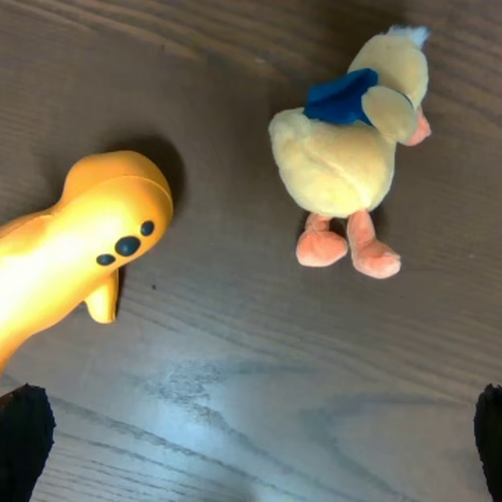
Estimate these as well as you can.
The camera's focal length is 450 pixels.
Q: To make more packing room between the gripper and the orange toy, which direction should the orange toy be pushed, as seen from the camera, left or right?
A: left
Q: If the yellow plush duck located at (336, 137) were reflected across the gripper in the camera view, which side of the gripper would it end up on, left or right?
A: left
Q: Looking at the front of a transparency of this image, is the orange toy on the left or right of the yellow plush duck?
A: left
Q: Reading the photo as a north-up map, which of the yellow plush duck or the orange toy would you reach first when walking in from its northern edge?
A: the yellow plush duck
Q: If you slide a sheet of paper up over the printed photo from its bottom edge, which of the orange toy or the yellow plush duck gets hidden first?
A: the orange toy
